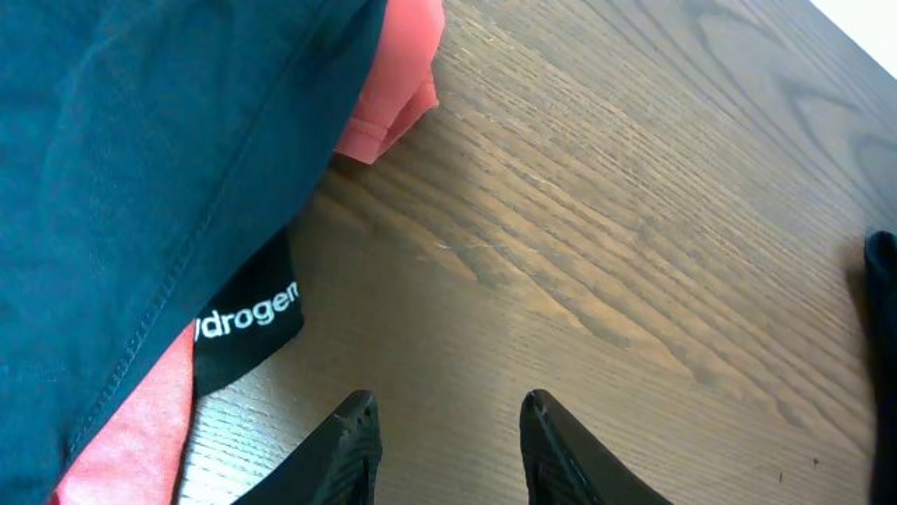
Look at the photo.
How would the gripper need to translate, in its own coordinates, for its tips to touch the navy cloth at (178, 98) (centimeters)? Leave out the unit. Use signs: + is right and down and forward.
(-9.1, -5.2, +8.8)

